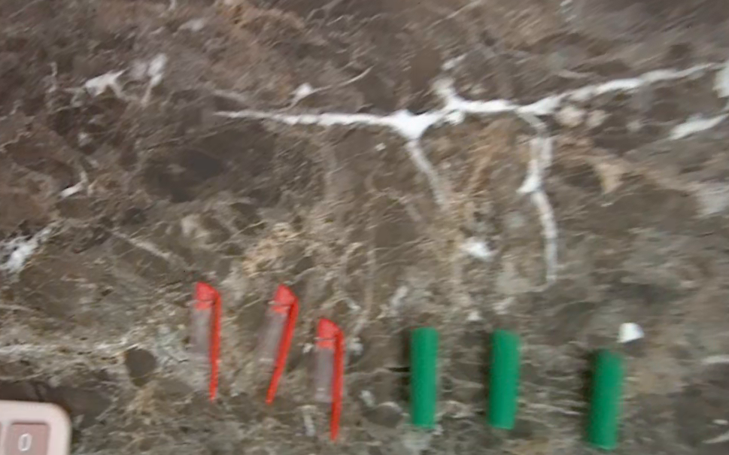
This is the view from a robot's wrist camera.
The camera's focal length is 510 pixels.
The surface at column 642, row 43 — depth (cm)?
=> The depth of the surface at column 642, row 43 is 31.7 cm.
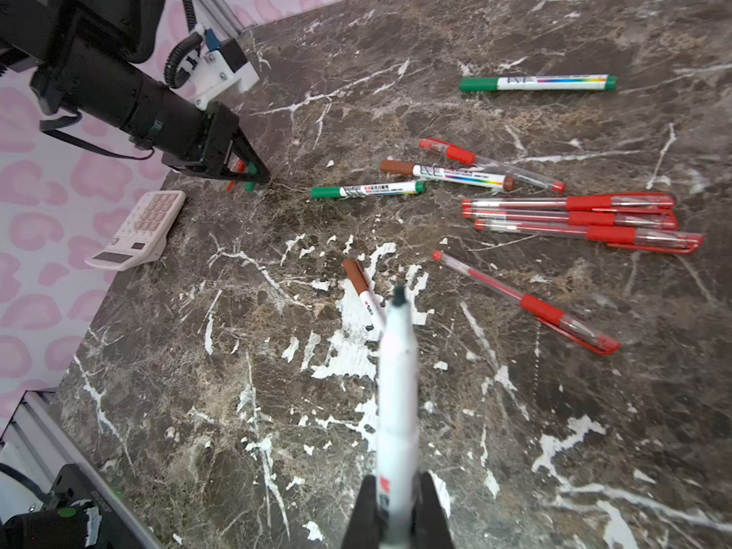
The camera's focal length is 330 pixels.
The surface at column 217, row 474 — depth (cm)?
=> The depth of the surface at column 217, row 474 is 32.9 cm.
